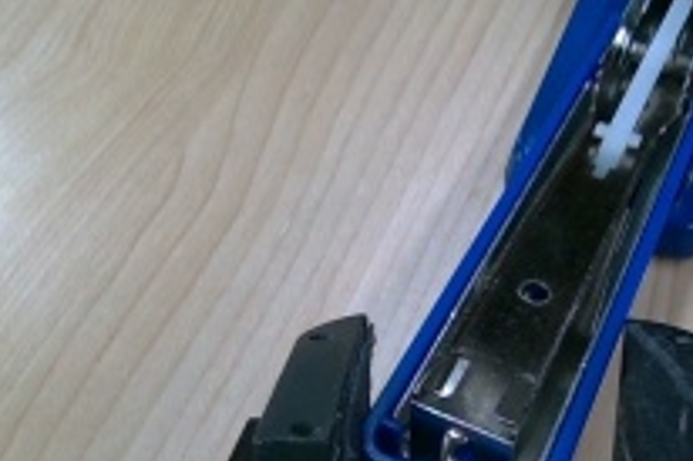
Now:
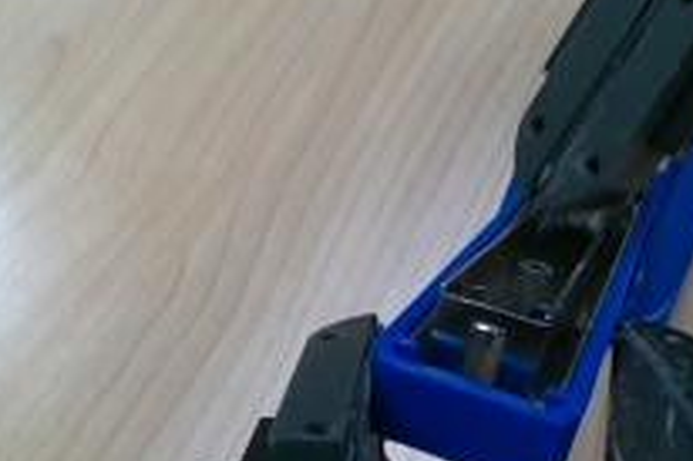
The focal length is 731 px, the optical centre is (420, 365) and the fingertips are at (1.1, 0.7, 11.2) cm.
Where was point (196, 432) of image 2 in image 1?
[198, 338]
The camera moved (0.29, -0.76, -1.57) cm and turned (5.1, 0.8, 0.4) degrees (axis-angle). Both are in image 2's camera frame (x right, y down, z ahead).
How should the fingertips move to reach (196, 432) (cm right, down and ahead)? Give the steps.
Match in image 1: (198, 338)
Lens distortion: small
Without the rotation = (198, 338) rotated by (-5.1, -0.8, -0.4) degrees = (187, 405)
Disparity in y = 405 - 432 = -27 px
Pixels from centre = 405 - 365 = 40 px
Depth = (focal length · move down - pixels from centre · move ahead) / disparity = (731 · (-0.76) - 40 · (-1.57)) / (-27) = (-555.56 - (-62.8)) / (-27) = -492.76 / (-27) = 18.3 cm
Right of the camera = (x - centre x) · depth / focal length = (196 - 420) · 18.3 / 731 = -5.6 cm
Down from the camera = (y - centre y) · depth / focal length = (432 - 365) · 18.3 / 731 = 1.7 cm
From the fingertips = (right, down, depth) - fingertips = (-5.6, 1.7, 18.3) - (1.1, 0.7, 11.2) = (-6.7, 1.0, 7.1) cm
Between the fingers? no
